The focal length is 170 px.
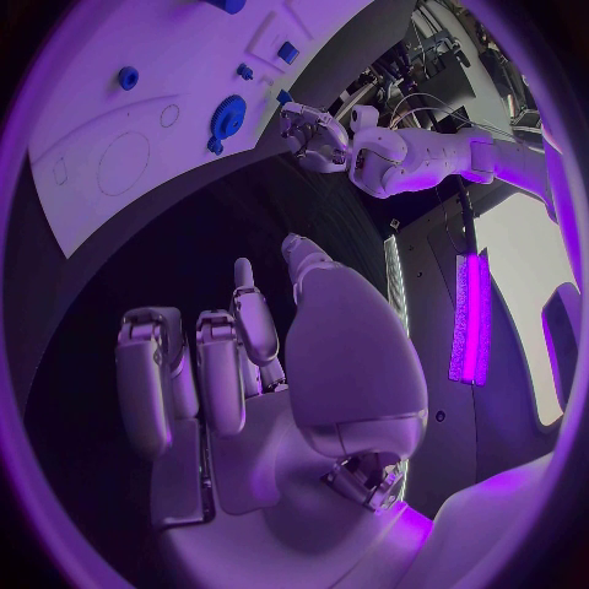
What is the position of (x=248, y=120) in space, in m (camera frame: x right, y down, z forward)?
(-0.076, -0.253, 0.234)

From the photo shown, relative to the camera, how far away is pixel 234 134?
237 millimetres

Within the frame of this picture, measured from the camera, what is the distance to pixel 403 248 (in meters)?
2.47

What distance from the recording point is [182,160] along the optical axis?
17.8cm

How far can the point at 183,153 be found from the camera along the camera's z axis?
0.17m

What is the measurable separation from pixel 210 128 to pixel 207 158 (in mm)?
56

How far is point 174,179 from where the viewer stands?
0.708 feet

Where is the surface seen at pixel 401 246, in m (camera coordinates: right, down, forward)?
(1.986, -0.681, 2.506)

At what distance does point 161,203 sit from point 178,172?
0.07 meters

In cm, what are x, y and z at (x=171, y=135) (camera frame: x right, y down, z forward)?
(-14.0, -14.9, 13.0)

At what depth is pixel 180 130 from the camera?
0.449 feet

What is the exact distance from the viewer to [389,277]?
96.93 inches

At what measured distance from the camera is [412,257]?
225.3 centimetres

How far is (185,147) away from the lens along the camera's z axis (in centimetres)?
16.6

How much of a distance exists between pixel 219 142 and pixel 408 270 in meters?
2.84
